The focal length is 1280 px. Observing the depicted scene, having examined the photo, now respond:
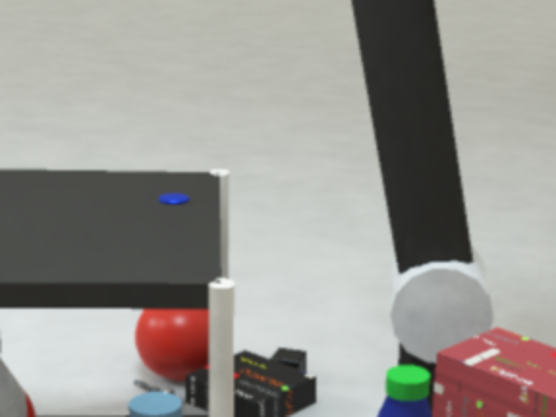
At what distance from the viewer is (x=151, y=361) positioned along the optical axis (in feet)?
3.763

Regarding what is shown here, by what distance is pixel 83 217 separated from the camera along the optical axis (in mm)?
889

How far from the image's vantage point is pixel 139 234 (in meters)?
0.856

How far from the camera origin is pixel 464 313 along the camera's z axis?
3.130ft

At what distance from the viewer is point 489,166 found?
192.5cm

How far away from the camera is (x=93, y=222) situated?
2.878ft

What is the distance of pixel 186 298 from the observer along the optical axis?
773 millimetres
